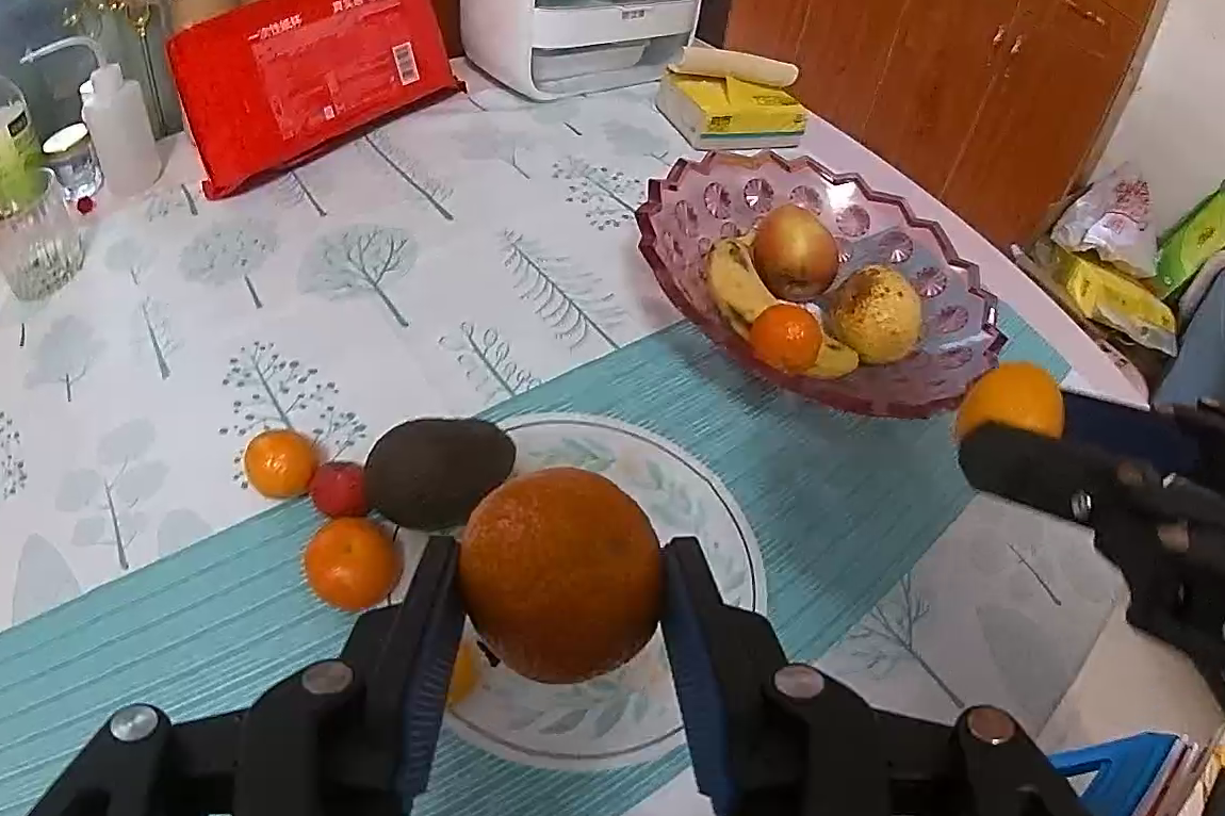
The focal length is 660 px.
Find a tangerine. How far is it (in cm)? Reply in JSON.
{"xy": [558, 566], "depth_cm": 10.7}
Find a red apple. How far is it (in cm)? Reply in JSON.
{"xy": [340, 485], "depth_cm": 31.8}
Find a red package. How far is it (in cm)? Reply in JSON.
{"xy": [280, 76], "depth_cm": 49.2}
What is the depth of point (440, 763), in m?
0.263
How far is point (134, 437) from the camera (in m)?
0.357
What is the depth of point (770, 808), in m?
0.067
